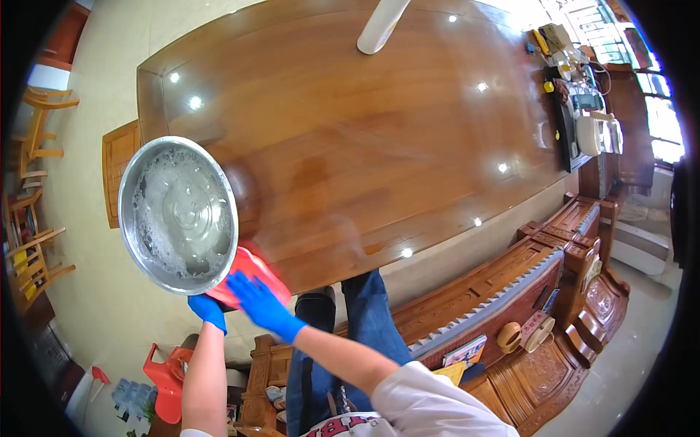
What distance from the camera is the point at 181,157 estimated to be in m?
0.315

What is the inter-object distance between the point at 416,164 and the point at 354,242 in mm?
218

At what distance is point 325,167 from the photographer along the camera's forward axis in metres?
0.429

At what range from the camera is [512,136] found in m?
2.110

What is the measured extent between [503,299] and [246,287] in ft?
3.238

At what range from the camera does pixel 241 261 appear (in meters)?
0.419

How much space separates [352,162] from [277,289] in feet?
1.006

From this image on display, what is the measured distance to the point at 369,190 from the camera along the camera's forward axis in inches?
17.99

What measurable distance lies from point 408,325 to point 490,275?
20.23 inches

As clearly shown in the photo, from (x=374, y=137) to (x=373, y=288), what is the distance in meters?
0.489

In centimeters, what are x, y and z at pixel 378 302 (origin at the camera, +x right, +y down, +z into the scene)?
(10.2, 27.5, 65.0)

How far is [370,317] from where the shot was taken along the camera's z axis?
0.580 metres

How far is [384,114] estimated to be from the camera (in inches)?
17.02

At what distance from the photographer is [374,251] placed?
0.478m

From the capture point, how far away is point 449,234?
50.7 centimetres

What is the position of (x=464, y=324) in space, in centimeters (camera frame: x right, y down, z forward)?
(48.0, 44.8, 73.5)

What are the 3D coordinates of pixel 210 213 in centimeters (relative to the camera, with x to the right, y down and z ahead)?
(-26.4, 0.0, 38.3)
